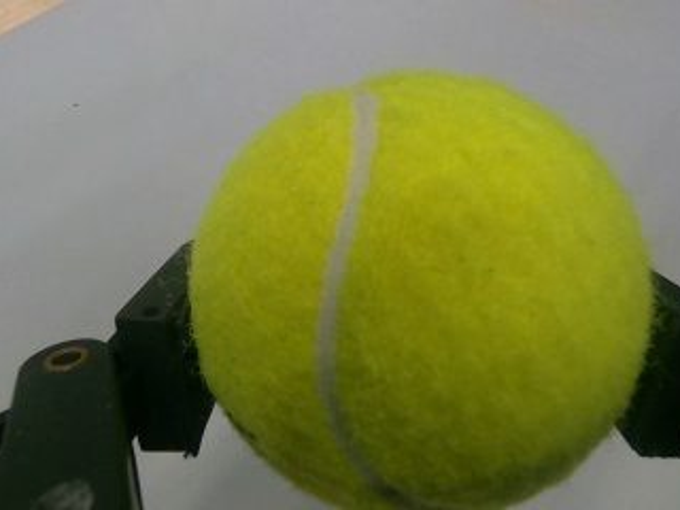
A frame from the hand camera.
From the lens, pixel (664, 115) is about 25.4 centimeters away.
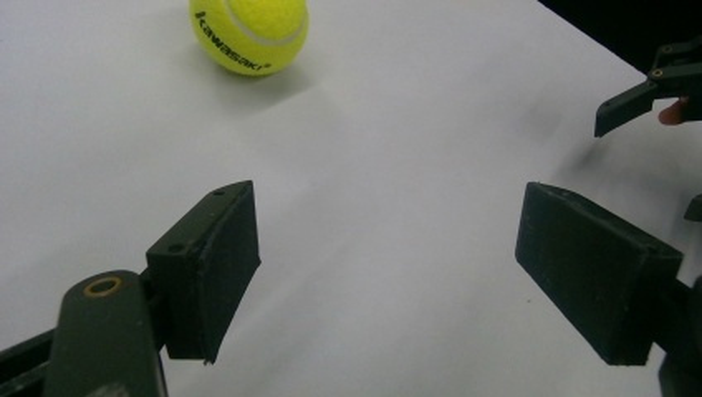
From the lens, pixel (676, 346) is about 6.3 centimeters away.
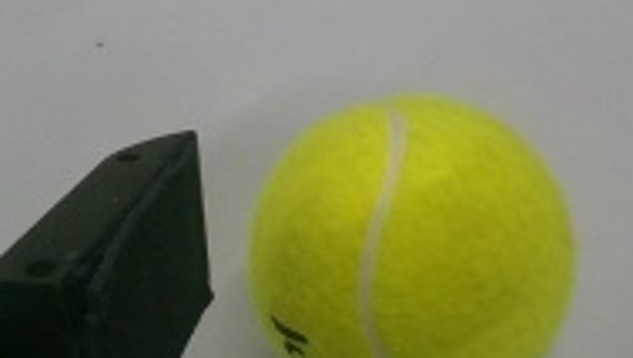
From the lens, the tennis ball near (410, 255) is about 12.1 centimeters away.
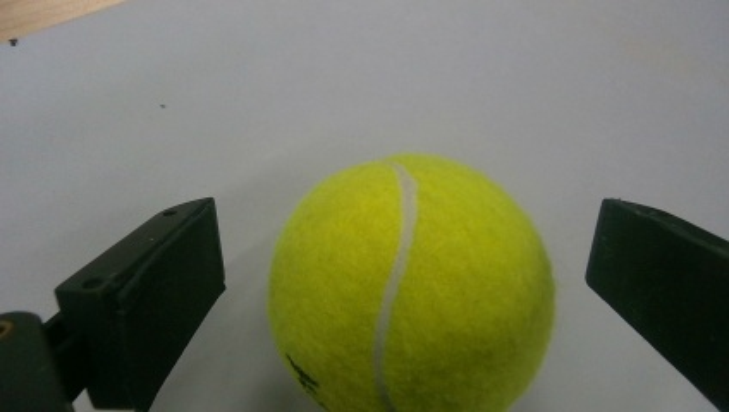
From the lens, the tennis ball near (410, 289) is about 6.6 centimeters away.
